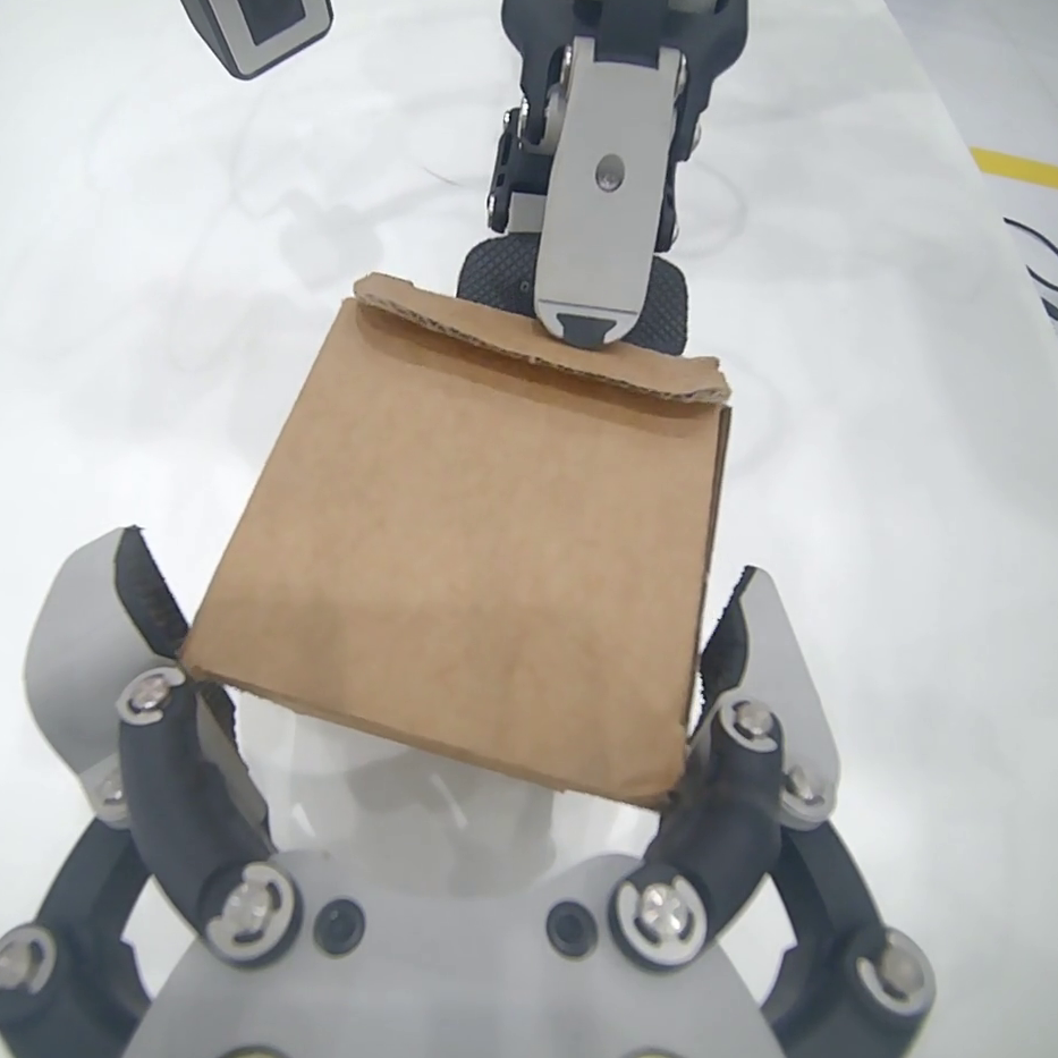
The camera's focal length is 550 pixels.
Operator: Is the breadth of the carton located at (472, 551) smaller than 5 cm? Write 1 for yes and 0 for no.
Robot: 0
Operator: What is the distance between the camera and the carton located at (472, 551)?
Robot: 9.2 cm.
